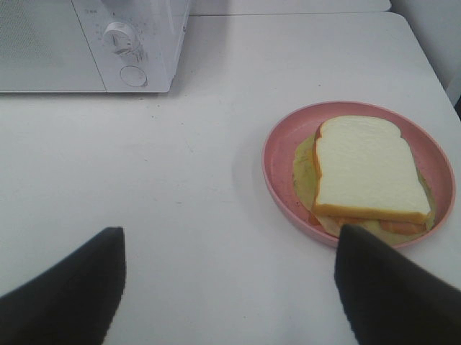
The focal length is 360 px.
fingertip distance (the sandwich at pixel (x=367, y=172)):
11.6 inches
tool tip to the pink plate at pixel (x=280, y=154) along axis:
12.7 inches
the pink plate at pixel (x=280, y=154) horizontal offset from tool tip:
right by 2.8 inches
